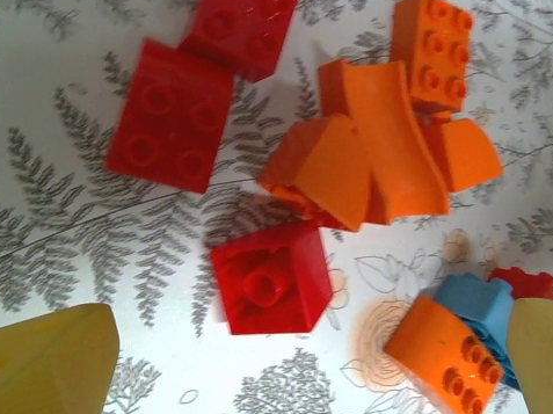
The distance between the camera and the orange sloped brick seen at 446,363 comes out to 194 mm.
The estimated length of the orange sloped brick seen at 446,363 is 52 mm.
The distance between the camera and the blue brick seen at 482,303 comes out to 196 mm.
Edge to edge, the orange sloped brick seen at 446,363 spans 34 mm.
